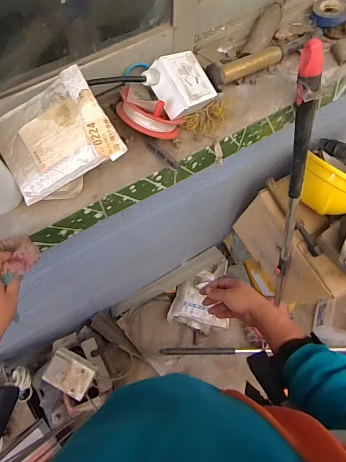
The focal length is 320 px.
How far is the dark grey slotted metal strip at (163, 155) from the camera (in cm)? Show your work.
Edges: (146, 141), (179, 168)
True size: about 7.4 cm
Size in pixels = sqrt((179 - 146)^2 + (168 - 141)^2) = 43 px
Depth = focal length * true size / size in pixels = 320 * 7.4 / 43 = 55.1 cm
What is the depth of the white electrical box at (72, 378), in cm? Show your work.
Edges: (48, 361), (90, 386)
True size: about 14.7 cm
Size in pixels = sqrt((90 - 48)^2 + (386 - 361)^2) = 49 px
Depth = focal length * true size / size in pixels = 320 * 14.7 / 49 = 96.0 cm
